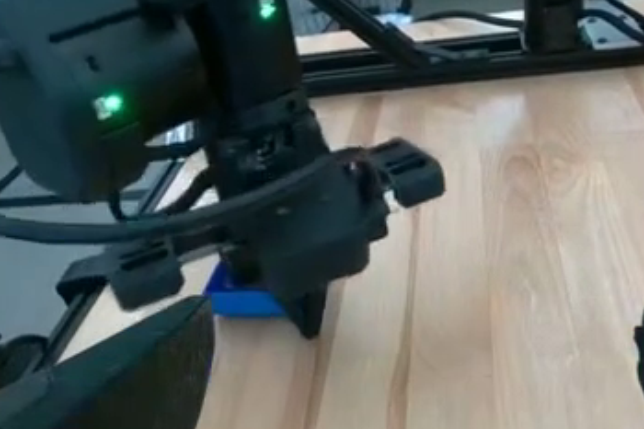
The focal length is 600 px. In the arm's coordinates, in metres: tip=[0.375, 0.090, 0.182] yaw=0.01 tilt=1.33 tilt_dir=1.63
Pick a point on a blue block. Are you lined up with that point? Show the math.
Blue block: pixel (238, 302)
Where the gripper would land if lowered vertically: below the picture
Gap right in the picture: about -0.123 m
Gap up in the picture: about 0.194 m
Picture right, in the arm's axes = (cos(yaw), sin(yaw)) = (cos(0.01), sin(0.01)) = (1.000, 0.010)
Picture up, in the arm's axes = (-sin(yaw), cos(yaw)) = (-0.010, 1.000)
Move = gap right * picture right + gap up * picture up = -0.123 * (1.000, 0.010) + 0.194 * (-0.010, 1.000) = (-0.125, 0.193) m
New position = tip + move = (0.375, 0.090) + (-0.125, 0.193) = (0.250, 0.283) m
Length of the move = sqrt((-0.125)^2 + 0.193^2) = 0.230 m
Lined up (within 0.02 m)? 0.230 >= 0.02, so no
